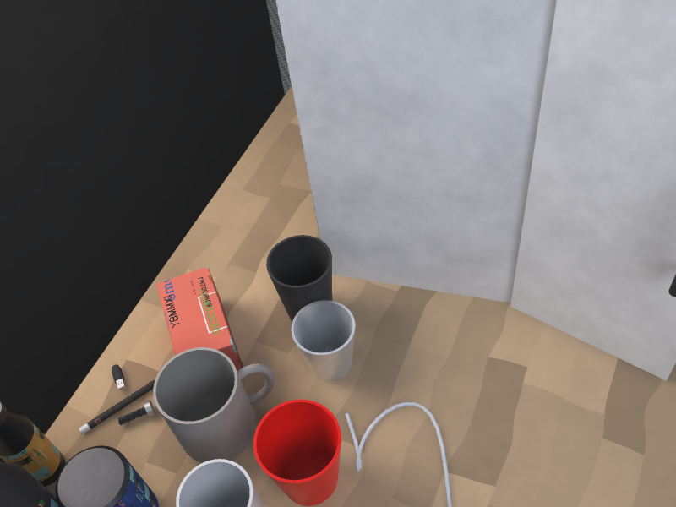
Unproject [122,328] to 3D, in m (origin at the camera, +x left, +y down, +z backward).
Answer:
(0.282, 0.098, -0.974)

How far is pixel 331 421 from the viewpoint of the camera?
2.500 feet

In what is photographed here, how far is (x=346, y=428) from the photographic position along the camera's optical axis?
0.857 m

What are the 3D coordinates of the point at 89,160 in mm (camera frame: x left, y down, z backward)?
(419, -156, -1254)

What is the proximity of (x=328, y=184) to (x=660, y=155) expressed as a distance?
358 mm

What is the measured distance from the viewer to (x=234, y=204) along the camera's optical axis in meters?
1.089

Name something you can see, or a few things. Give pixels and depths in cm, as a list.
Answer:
- cup (300, 449): 83.2 cm

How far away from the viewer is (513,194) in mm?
787

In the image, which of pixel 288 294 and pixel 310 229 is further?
pixel 310 229

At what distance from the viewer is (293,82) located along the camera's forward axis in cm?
74.2

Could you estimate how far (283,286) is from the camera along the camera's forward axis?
84.8 cm

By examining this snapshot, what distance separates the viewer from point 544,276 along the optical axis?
0.850 metres

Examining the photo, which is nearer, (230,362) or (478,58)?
(478,58)

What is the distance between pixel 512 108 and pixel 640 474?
0.414 metres

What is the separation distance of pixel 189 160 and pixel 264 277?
0.619 m

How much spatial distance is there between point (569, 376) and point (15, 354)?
0.869m

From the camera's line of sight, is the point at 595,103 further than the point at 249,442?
No

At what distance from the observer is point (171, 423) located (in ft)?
2.555
